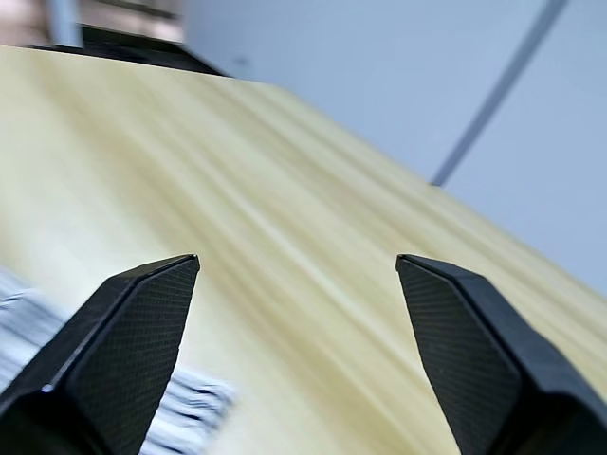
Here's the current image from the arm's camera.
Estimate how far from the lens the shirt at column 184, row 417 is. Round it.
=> 19 centimeters
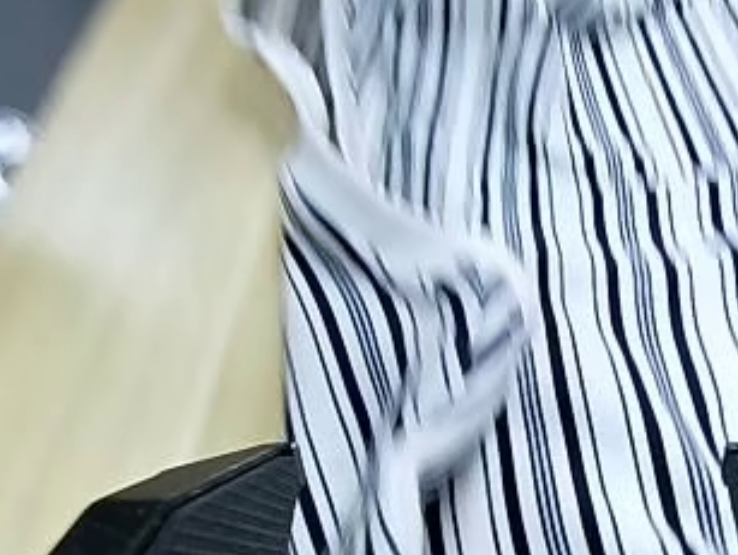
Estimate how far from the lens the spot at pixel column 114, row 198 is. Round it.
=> 27 centimeters
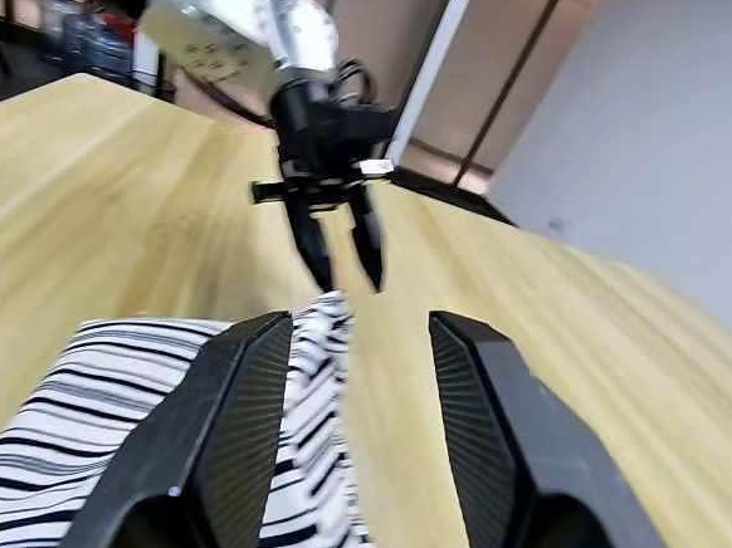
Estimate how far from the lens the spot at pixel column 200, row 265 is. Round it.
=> 29 centimeters
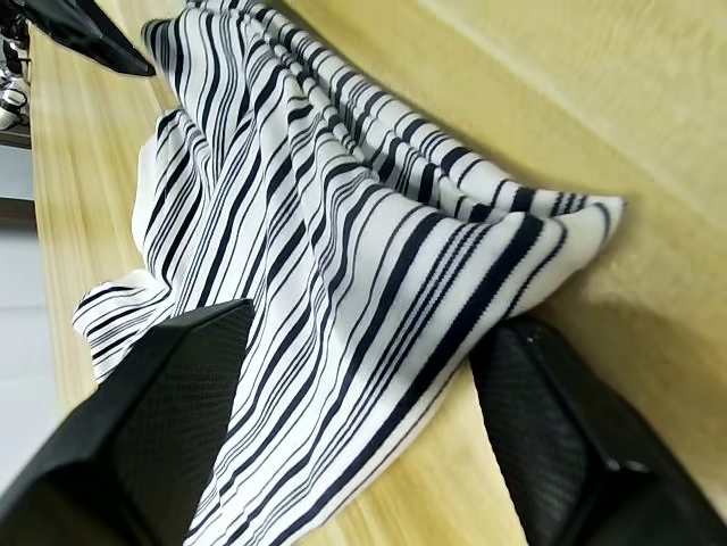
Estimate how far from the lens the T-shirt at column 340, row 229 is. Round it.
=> 10 centimeters
